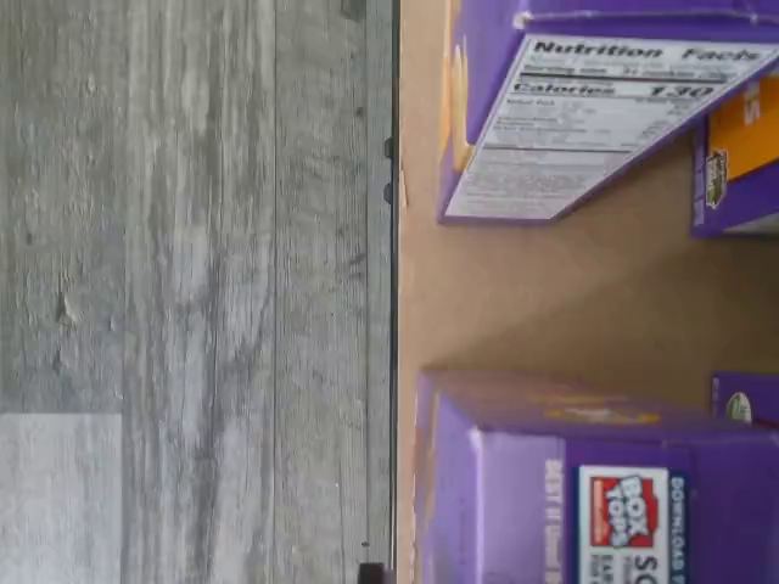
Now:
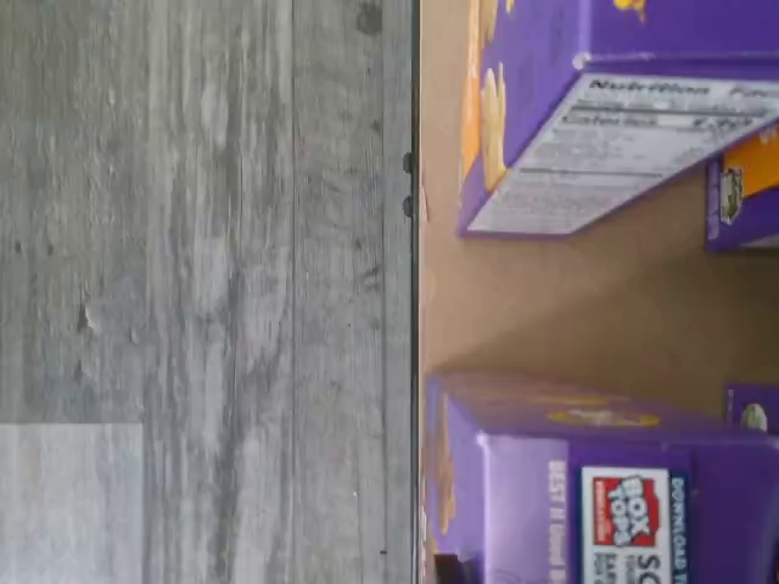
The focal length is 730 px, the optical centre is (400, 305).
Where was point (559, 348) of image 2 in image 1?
[540, 337]
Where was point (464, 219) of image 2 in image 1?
[441, 204]
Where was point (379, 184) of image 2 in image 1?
[362, 171]
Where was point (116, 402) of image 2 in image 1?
[95, 391]
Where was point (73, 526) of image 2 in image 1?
[52, 516]
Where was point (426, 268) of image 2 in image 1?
[405, 255]
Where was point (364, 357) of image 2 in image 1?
[347, 346]
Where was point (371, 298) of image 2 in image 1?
[354, 287]
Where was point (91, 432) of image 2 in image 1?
[70, 422]
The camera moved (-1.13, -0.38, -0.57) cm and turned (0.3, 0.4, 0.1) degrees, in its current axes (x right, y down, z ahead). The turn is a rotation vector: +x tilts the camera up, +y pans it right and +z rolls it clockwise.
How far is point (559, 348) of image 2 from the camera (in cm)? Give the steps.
Match in image 1: (540, 337)
Lens distortion: small
With the camera's turn undone = (540, 337) rotated by (-0.3, -0.4, -0.1) degrees = (535, 341)
Shift in x = 535 − 559 = -24 px
Pixels from centre = 535 − 400 = 135 px
Depth = (focal length × move right − pixels from centre × move ahead) / shift = (730 × (-1.13) − 135 × (-0.57)) / (-24) = (-824.9 − (-76.95)) / (-24) = -747.95 / (-24) = 31.2 cm
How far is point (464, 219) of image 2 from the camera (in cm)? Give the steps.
Match in image 1: (441, 204)
Lens distortion: small
With the camera's turn undone = (441, 204) rotated by (-0.3, -0.4, -0.1) degrees = (436, 208)
Shift in x = 436 − 464 = -28 px
Pixels from centre = 436 − 400 = 36 px
Depth = (focal length × move right − pixels from centre × move ahead) / shift = (730 × (-1.13) − 36 × (-0.57)) / (-28) = (-824.9 − (-20.52)) / (-28) = -804.38 / (-28) = 28.7 cm
